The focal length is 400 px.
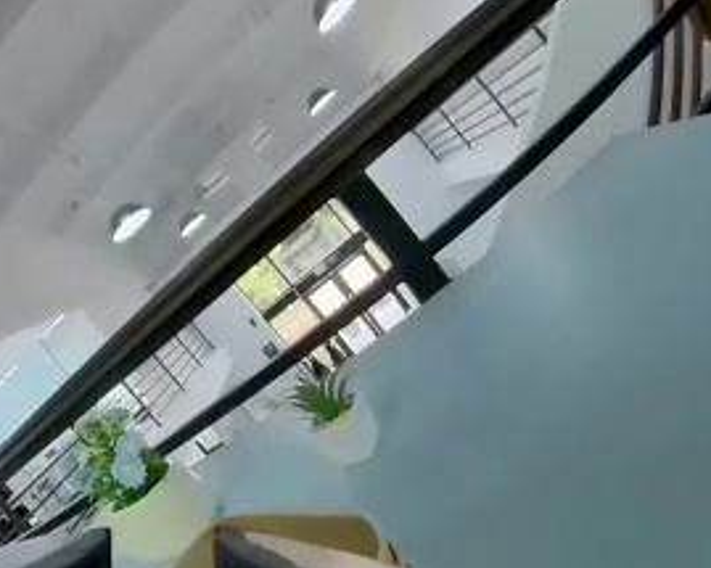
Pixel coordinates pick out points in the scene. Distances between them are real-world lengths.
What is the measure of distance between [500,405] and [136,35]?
451.0 centimetres

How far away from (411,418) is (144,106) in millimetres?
5030

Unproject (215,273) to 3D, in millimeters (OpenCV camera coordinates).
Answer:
(-222, -20, 630)

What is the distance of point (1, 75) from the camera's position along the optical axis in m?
2.241

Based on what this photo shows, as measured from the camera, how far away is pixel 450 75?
0.663 meters

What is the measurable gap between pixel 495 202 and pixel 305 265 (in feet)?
21.312

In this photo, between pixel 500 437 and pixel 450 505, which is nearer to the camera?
pixel 450 505

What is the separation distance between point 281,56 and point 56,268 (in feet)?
14.164

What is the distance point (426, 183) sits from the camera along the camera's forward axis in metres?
6.468

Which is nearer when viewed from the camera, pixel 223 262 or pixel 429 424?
pixel 429 424

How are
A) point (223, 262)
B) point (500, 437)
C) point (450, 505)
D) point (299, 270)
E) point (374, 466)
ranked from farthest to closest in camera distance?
point (299, 270) > point (223, 262) > point (374, 466) > point (500, 437) > point (450, 505)

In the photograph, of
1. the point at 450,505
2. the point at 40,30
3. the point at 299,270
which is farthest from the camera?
the point at 299,270

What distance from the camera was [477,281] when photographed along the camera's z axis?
0.543 m

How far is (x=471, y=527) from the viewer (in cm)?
22.4

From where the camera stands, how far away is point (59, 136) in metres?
3.287

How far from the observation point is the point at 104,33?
9.690ft

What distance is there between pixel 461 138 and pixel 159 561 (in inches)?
264.74

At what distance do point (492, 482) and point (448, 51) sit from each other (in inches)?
24.95

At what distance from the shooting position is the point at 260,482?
0.406 metres

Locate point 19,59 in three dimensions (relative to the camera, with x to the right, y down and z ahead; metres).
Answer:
(-2.489, -2.040, 2.316)

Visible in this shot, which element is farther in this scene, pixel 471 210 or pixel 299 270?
pixel 299 270

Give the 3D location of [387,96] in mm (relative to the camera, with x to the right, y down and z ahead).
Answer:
(63, -290, 647)

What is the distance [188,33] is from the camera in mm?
3887
